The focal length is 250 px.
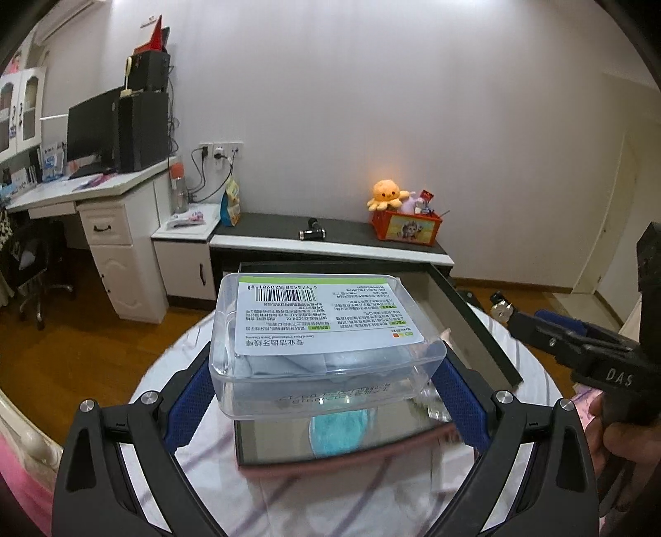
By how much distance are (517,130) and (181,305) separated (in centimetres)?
230.2

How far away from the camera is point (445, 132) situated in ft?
3.755

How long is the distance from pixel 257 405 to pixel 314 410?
22 mm

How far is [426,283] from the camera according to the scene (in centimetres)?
37.4

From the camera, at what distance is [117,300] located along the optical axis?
0.979 m

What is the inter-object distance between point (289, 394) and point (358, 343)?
3.0cm

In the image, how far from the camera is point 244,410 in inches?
3.11

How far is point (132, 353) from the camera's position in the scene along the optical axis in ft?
3.000

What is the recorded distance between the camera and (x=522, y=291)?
1.829m

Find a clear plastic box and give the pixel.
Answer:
[322, 339]

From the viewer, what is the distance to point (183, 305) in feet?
4.006

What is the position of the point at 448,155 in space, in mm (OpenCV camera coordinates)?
(704, -660, 1224)

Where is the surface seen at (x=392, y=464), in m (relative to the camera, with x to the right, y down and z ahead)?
(0.062, 0.175, 0.177)

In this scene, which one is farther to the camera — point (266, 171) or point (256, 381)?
point (266, 171)

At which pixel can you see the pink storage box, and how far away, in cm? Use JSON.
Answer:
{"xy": [475, 322], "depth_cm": 27.3}

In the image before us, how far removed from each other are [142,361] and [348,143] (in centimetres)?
145.9

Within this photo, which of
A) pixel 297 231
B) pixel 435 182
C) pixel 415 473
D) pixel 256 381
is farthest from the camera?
pixel 435 182

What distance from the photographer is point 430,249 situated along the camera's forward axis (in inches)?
49.60

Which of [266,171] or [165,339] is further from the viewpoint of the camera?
[266,171]
